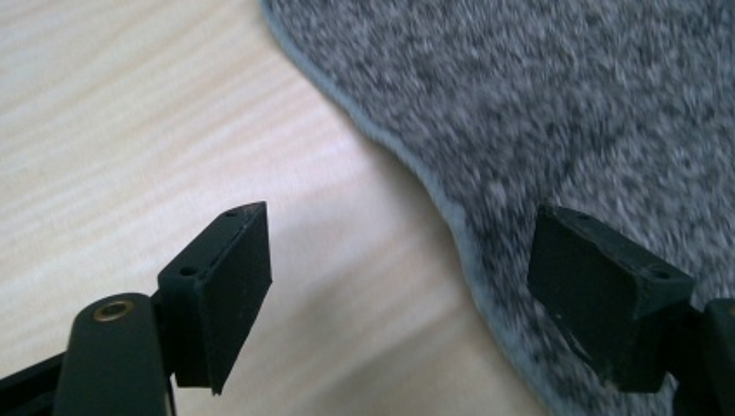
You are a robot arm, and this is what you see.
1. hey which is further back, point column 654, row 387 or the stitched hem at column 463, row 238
the stitched hem at column 463, row 238
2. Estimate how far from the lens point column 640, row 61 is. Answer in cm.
14.7 cm
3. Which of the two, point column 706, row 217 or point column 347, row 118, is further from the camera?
point column 347, row 118
